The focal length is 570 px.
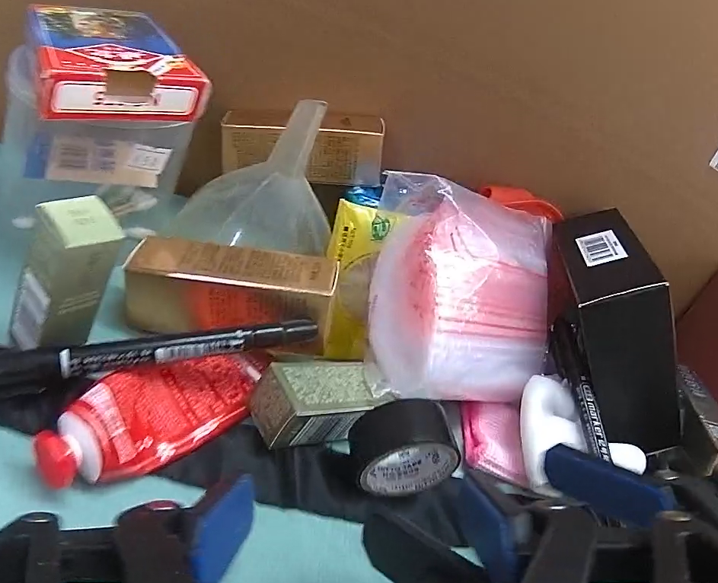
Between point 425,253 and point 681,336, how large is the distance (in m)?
0.263

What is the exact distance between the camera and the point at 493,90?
284 millimetres

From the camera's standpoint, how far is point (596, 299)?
235 mm

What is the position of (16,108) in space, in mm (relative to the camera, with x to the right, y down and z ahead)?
(-142, -80, 196)

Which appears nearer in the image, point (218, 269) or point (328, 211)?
point (218, 269)

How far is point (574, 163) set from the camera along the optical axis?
308 mm

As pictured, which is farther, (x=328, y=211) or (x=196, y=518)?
(x=328, y=211)

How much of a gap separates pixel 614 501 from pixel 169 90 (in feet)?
0.722

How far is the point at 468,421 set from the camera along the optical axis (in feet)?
0.835

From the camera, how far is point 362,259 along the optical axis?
0.245 meters

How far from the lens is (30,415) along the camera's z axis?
16.6 centimetres

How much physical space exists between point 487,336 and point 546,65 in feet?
0.500

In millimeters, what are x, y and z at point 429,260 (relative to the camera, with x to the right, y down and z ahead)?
(28, -12, 220)

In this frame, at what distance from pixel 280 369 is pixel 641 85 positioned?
0.824 ft

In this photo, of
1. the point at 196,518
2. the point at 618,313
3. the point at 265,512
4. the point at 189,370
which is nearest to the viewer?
the point at 196,518

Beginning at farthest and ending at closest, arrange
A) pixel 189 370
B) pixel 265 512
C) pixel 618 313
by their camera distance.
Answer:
pixel 618 313 > pixel 189 370 > pixel 265 512

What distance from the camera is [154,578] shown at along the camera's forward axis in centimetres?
7.0

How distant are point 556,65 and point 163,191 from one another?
0.692 ft

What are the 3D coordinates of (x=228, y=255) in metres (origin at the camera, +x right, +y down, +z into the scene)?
(-0.051, -0.015, 0.218)

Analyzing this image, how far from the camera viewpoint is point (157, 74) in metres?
0.186

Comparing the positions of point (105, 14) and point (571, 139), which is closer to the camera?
point (105, 14)

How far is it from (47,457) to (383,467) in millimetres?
116

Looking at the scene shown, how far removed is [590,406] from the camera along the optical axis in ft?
0.819
